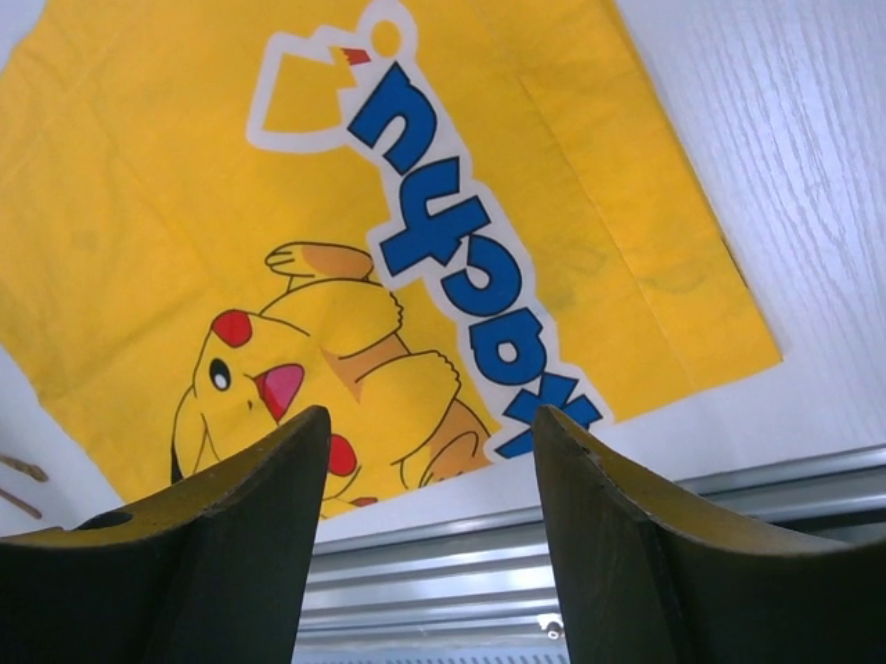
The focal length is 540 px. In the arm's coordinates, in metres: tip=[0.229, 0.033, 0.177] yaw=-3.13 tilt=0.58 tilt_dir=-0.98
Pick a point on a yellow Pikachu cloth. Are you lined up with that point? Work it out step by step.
Yellow Pikachu cloth: pixel (420, 217)
Where the gripper would land: (536, 263)
Offset right in the image ≈ -0.066 m
Offset up in the image ≈ 0.020 m
Image right, in the arm's axes = (cos(yaw), sin(yaw)) = (cos(-3.13), sin(-3.13)) = (-1.000, -0.012)
Image up, in the arm's axes = (-sin(yaw), cos(yaw)) = (0.012, -1.000)
Move = offset right * image right + offset up * image up = -0.066 * (-1.000, -0.012) + 0.020 * (0.012, -1.000) = (0.066, -0.019) m
New position = tip + move = (0.229, 0.033) + (0.066, -0.019) = (0.295, 0.014) m
Distance to move = sqrt(0.066^2 + (-0.019)^2) = 0.069 m
Lined up (within 0.02 m)? 0.069 >= 0.02, so no
